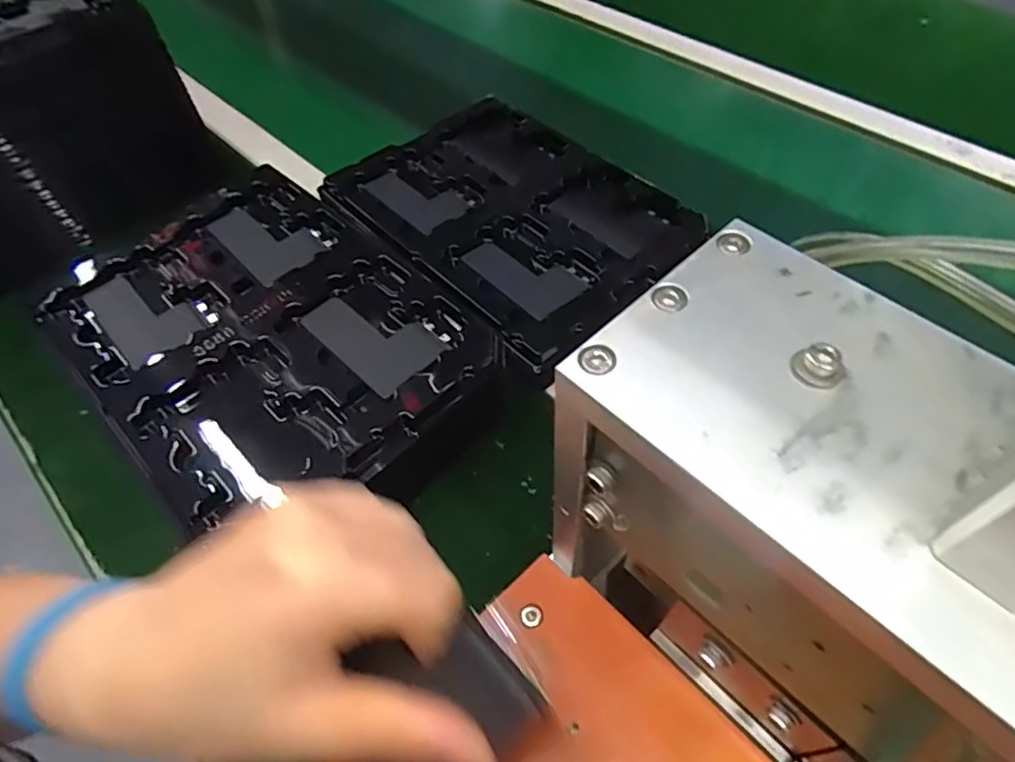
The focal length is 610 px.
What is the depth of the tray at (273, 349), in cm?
43.0
